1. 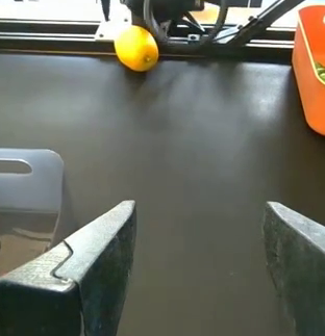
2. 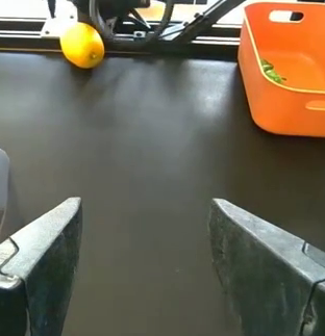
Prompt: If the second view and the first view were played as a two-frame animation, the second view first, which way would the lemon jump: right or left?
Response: right

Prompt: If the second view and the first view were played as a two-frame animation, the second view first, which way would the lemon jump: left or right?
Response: right

